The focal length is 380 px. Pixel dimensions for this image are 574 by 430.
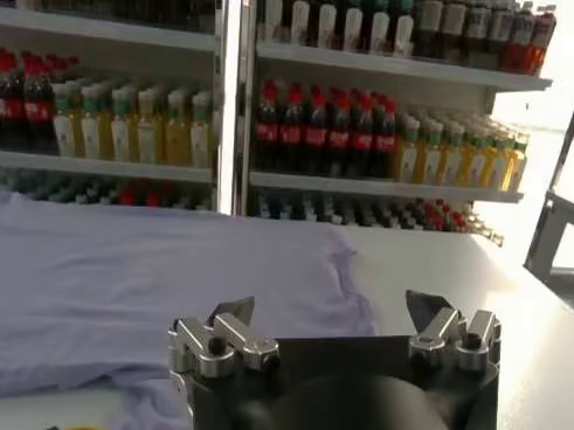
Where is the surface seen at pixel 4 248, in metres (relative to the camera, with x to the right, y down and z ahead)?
(-0.338, 0.040, 0.490)

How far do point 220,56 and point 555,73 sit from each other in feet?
5.080

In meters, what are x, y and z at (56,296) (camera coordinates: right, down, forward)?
(-0.233, 0.083, 0.409)

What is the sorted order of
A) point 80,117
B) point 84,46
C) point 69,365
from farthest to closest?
point 84,46 → point 80,117 → point 69,365

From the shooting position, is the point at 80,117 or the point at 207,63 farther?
the point at 207,63

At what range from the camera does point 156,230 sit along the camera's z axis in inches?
22.33

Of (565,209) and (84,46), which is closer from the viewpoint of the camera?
(565,209)

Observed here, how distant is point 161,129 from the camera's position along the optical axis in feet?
3.712

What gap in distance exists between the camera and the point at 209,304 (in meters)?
0.417

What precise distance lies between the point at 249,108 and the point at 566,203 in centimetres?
88.9

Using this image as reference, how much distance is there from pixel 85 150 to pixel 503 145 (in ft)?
4.097

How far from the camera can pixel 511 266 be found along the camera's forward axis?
1.817 ft

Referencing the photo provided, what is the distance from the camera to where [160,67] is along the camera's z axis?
137.1 cm

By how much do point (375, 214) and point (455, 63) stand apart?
549mm

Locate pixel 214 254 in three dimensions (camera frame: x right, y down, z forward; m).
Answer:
(-0.095, 0.052, 0.519)

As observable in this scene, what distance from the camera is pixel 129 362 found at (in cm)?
32.5

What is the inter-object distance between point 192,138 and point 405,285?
823 mm

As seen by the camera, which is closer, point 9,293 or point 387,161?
point 9,293

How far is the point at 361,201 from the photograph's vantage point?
144.4 centimetres

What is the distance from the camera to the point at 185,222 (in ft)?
1.970

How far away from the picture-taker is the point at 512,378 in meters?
0.343

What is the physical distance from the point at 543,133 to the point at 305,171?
131.9 cm

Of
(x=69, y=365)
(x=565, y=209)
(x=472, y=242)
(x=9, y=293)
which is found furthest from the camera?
(x=565, y=209)
